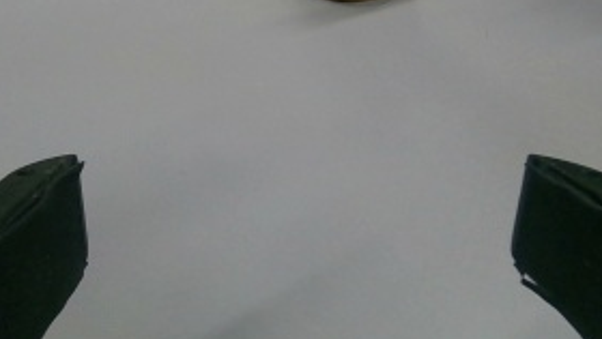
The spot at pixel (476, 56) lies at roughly 29.2 centimeters from the camera.
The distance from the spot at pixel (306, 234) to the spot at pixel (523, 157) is 11.9 centimeters.
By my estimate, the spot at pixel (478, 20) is 32.9 centimeters from the camera.
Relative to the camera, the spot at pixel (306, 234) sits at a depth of 17.6 centimeters.
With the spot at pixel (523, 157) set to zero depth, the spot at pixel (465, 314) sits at -6.6 centimeters.
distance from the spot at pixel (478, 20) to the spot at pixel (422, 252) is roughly 21.4 centimeters
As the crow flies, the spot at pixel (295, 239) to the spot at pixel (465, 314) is 6.1 centimeters.
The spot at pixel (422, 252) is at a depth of 18.0 centimeters.
